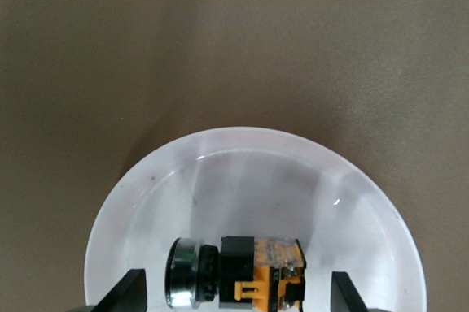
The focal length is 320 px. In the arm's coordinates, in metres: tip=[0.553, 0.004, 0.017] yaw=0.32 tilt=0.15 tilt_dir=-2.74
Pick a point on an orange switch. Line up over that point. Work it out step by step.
Orange switch: pixel (241, 285)
Going straight down, the gripper lands at: (241, 279)
Offset right in the picture ≈ 0.003 m
Offset up in the picture ≈ 0.004 m
Picture right, in the arm's axes = (cos(yaw), sin(yaw)) = (cos(0.32), sin(0.32)) = (0.949, 0.315)
Picture up, in the arm's axes = (-sin(yaw), cos(yaw)) = (-0.315, 0.949)
Move = offset right × picture right + offset up × picture up = 0.003 × (0.949, 0.315) + 0.004 × (-0.315, 0.949) = (0.002, 0.005) m
Goal = tip + move = (0.553, 0.004) + (0.002, 0.005) = (0.555, 0.009) m
Distance to move = √(0.002² + 0.005²) = 0.005 m
Lined up to begin with (within 0.02 m)? 0.005 < 0.02, so yes
